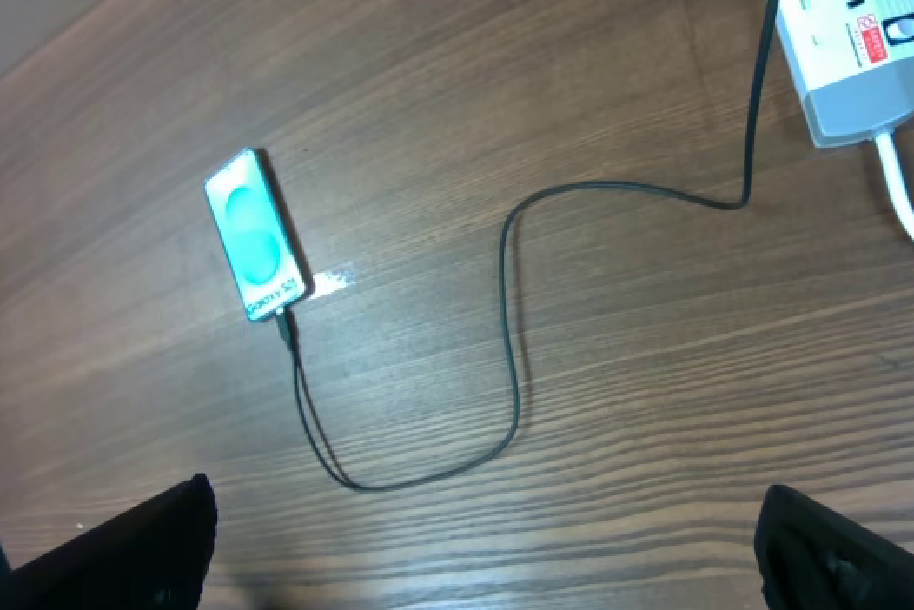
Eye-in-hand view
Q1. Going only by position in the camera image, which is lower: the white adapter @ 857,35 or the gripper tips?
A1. The gripper tips are lower in the camera image.

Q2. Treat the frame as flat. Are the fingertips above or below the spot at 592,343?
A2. In the frame, the fingertips are below the spot at 592,343.

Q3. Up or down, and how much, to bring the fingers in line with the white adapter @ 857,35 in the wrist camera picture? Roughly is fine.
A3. A correction of 8 cm up.

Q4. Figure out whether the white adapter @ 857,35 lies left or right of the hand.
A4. It's right for the white adapter @ 857,35.

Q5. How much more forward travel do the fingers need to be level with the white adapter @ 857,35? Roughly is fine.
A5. Close to 28 cm.

